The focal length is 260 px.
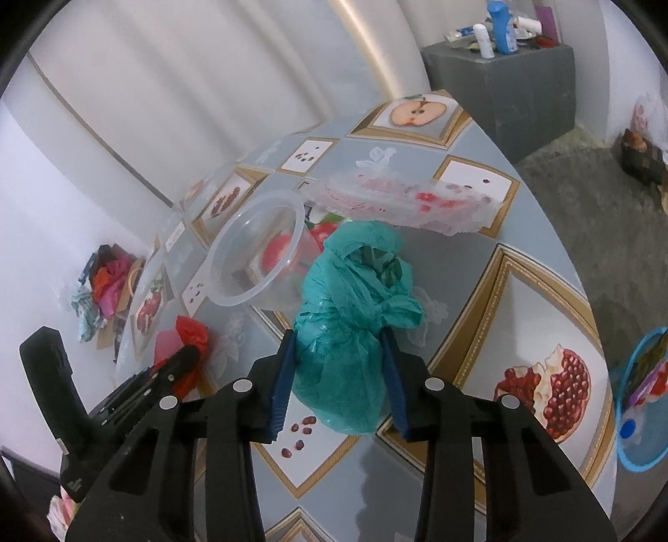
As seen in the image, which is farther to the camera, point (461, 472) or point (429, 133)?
point (429, 133)

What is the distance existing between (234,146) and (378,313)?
3.597ft

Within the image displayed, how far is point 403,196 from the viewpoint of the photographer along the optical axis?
0.191 meters

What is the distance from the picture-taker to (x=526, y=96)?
1.549ft

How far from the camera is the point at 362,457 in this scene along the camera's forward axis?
0.115 m

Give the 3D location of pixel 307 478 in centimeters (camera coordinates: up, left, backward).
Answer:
(-12.3, 2.0, -11.9)

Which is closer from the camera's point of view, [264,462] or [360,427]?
[360,427]

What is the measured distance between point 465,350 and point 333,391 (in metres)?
0.071

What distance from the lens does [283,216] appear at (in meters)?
0.166

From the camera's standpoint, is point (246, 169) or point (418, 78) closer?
point (246, 169)

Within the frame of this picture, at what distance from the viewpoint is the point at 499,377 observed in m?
0.105

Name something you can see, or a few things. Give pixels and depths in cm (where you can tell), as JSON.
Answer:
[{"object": "crumpled teal plastic bag", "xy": [350, 317], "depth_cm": 11.2}, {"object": "blue basin", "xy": [642, 396]}, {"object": "clear plastic tub", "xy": [259, 254]}, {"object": "crinkled clear plastic film", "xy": [408, 200]}]

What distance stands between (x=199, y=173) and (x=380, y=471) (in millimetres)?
1260

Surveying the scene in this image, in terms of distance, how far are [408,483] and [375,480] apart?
0.018 m

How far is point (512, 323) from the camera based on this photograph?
114mm

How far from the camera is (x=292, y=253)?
134mm

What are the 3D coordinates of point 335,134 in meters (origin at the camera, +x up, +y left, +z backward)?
(0.176, 0.006, -0.290)

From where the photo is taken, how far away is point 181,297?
0.283 meters
